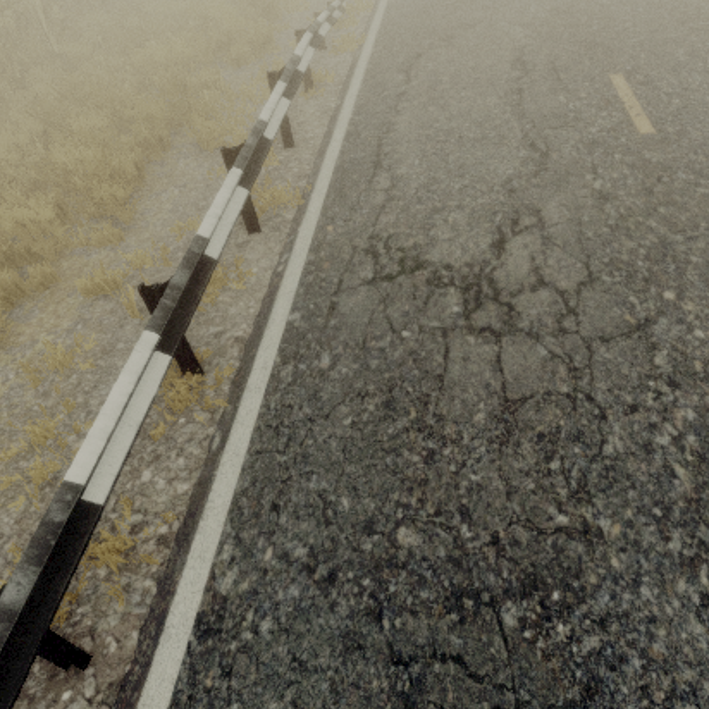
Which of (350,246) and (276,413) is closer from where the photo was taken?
(276,413)

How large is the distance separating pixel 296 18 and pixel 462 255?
9.54 meters

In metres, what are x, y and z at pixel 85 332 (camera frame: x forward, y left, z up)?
(5.19, 2.41, 0.21)

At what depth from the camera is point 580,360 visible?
3.76 meters

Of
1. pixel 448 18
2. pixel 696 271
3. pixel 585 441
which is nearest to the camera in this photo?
pixel 585 441

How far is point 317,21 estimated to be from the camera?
8235mm

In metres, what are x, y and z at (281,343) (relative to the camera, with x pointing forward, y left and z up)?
(4.48, 0.57, 0.10)

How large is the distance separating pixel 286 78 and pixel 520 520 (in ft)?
18.0

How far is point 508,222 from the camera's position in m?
5.03

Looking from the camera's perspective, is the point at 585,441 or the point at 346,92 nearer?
the point at 585,441

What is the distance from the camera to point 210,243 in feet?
14.3

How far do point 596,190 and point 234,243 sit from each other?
3716 mm

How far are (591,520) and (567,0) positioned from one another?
10.1 m

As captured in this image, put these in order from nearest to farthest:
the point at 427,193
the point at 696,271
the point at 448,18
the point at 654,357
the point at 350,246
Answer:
the point at 654,357, the point at 696,271, the point at 350,246, the point at 427,193, the point at 448,18

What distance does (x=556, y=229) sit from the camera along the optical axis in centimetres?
483

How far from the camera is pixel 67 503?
2.72 metres

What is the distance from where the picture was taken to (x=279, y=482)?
3575 mm

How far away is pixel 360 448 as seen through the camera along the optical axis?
3.62 metres

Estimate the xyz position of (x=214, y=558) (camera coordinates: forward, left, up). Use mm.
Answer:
(3319, 797, -1172)

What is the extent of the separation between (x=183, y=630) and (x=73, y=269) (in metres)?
4.23

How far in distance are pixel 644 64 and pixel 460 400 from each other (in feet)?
20.9

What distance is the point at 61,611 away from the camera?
3333mm

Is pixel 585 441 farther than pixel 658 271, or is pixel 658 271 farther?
pixel 658 271
